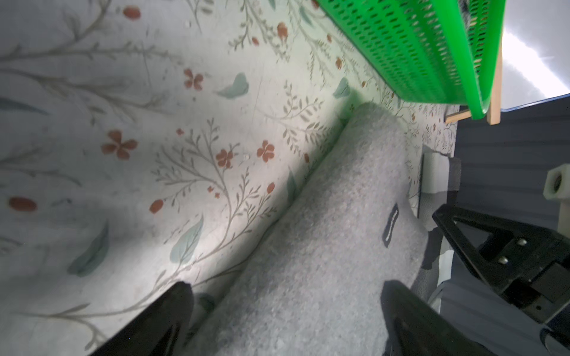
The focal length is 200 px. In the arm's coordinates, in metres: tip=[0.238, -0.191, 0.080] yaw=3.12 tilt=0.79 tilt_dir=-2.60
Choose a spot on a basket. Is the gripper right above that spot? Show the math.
Basket: at (432, 60)
Going straight down, the gripper lands at: (224, 244)
Gap right in the image ≈ 0.183 m
Gap up in the image ≈ 0.149 m
Image right, in the arm's axes = (cos(yaw), sin(yaw)) = (cos(3.12), sin(3.12)) = (-1.000, 0.022)
Image up, in the arm's axes = (-sin(yaw), cos(yaw)) = (-0.022, -1.000)
Move = gap right × image right + gap up × image up = 0.183 × (-1.000, 0.022) + 0.149 × (-0.022, -1.000) = (-0.186, -0.145) m
Target = tip + move = (0.238, -0.191) + (-0.186, -0.145) = (0.052, -0.336) m
Distance to move = √((-0.186)² + (-0.145)²) = 0.236 m
Lined up (within 0.02 m)? 0.236 ≥ 0.02, so no
